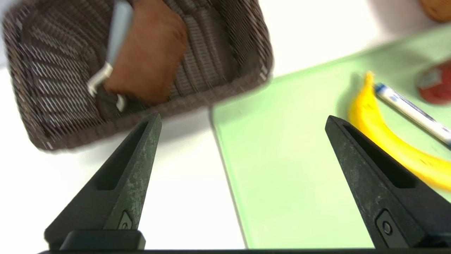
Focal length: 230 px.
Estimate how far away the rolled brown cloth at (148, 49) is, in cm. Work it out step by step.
Real size ≈ 7.5 cm
Opposite edges: (124, 41), (180, 61)
Size in the image = sqrt((180 - 124)^2 + (61 - 41)^2) = 59 px
Distance from the camera = focal length * real size / size in the image = 230 * 7.5 / 59 = 29.2 cm
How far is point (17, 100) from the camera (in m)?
0.268
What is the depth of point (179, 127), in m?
0.347
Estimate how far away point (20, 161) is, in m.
0.377
